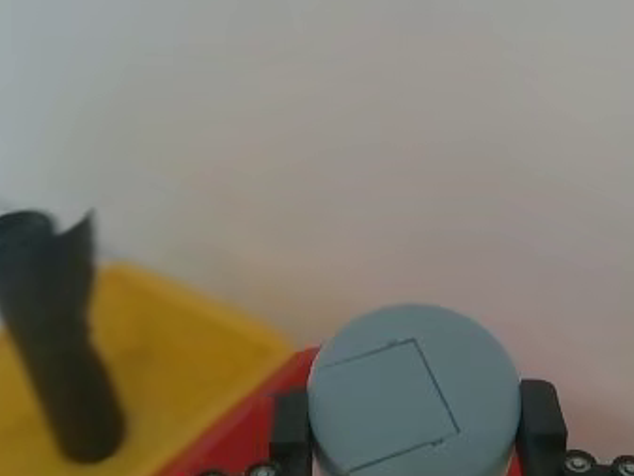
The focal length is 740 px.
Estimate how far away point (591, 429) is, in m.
0.449
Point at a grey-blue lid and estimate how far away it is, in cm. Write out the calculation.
Pixel: (409, 405)
Edge pixels: (309, 418), (520, 418)
Size in the image = 520 - 309 = 211 px
Actual size ≈ 4.5 cm
Distance from the camera = focal length * actual size / size in the image = 740 * 4.5 / 211 = 15.8 cm
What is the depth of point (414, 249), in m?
0.486
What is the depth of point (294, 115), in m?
0.495
